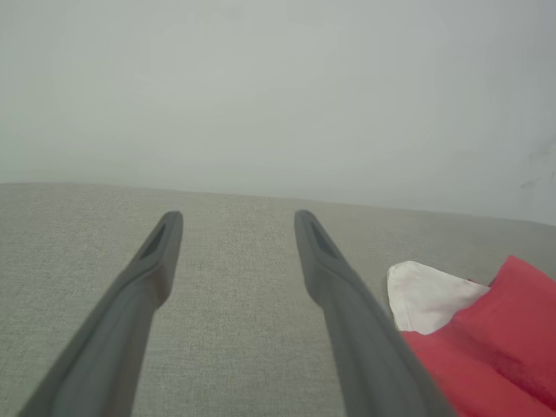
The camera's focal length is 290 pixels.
- estimated 3D distance, the spot at pixel [533, 257] to the garment at [505, 329]: 29.2 cm
- farther object (the garment at [505, 329] | the spot at pixel [533, 257]): the spot at pixel [533, 257]
- more distant of the spot at pixel [154, 363] / the spot at pixel [322, 245]: the spot at pixel [154, 363]
